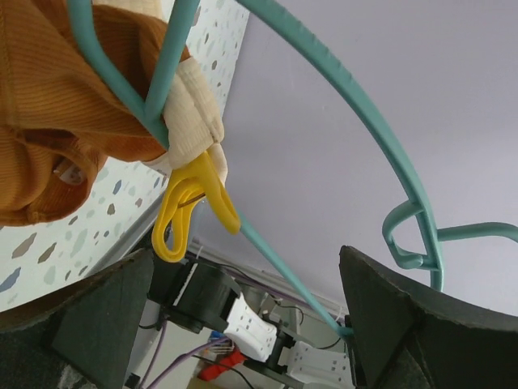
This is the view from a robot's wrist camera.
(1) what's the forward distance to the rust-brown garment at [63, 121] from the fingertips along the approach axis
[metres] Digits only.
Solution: 0.025
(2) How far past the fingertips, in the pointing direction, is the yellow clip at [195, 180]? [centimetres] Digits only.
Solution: 1.2
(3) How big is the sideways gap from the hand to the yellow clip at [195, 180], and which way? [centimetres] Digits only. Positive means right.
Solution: -2.0
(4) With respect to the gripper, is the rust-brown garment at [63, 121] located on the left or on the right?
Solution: left
